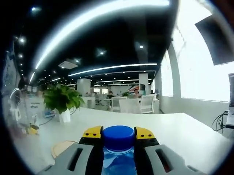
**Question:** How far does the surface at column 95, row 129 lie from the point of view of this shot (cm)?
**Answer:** 8.3

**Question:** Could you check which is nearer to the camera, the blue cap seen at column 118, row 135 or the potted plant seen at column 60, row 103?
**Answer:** blue cap

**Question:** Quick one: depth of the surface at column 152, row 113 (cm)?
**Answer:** 207.8

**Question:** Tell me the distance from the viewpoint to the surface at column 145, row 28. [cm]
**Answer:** 164.9

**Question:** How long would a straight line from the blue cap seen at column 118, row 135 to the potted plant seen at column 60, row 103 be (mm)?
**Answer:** 554

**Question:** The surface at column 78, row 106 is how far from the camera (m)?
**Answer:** 0.536

